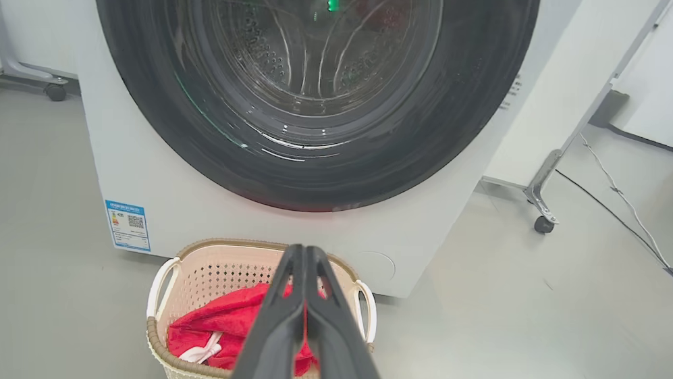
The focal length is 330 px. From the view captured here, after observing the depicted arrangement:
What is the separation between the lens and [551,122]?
3.524 feet

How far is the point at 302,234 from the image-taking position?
55.4cm

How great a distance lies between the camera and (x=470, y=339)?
658mm

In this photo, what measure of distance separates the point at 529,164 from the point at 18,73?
1668 millimetres

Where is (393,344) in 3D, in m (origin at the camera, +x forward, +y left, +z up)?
(0.597, -0.106, -0.287)

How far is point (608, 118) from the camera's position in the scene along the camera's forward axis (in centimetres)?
281.9

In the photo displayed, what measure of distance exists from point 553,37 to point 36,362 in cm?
78.9

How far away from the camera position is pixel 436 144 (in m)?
0.44

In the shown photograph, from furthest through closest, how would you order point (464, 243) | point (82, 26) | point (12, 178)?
point (464, 243), point (12, 178), point (82, 26)

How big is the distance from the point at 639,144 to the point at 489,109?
130.82 inches

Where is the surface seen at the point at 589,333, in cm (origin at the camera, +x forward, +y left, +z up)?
(76.8, -59.0, -33.5)

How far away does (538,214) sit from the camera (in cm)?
123.6

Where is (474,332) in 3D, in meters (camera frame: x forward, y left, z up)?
(0.677, -0.284, -0.295)

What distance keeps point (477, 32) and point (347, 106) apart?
0.17m

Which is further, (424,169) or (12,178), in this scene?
(12,178)

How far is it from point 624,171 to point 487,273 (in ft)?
5.75

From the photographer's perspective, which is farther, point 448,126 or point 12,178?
point 12,178

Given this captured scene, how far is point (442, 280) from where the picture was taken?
79.2cm

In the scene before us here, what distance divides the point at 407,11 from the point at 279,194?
27.6 centimetres

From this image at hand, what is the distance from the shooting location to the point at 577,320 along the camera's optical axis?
79.4 centimetres

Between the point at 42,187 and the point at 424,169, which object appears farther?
the point at 42,187

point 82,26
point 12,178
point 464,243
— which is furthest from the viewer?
point 464,243

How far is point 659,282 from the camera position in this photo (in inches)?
41.49
